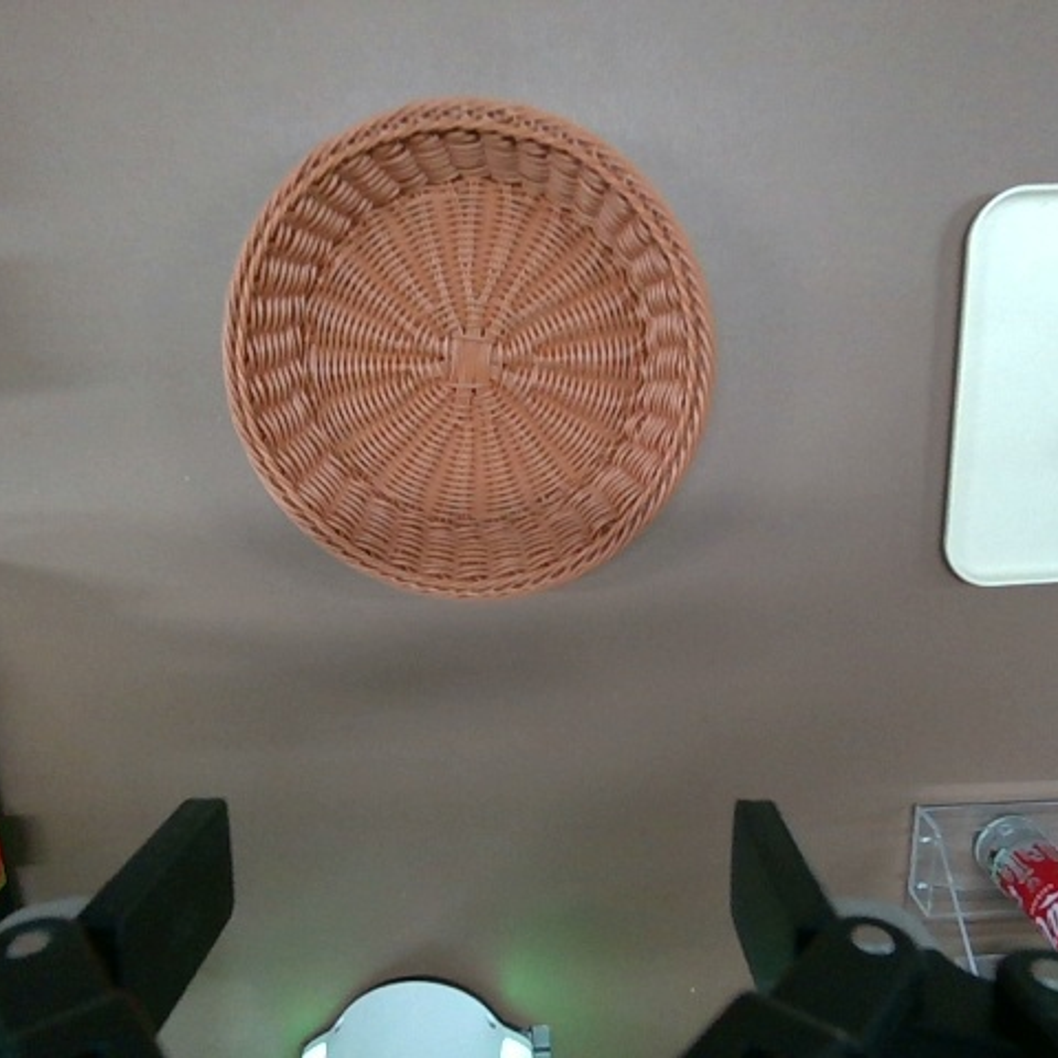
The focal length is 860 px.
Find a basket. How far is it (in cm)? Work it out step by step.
Location: (470, 325)
Endpoints: (469, 100), (469, 596)
Size in pixels = 596 - 100 = 496 px
True size ≈ 29.0 cm
Depth = focal length × true size / size in pixels = 860 × 29.0 / 496 = 50.3 cm
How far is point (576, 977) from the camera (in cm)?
69.1
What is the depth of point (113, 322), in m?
0.553
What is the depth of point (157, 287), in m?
0.548
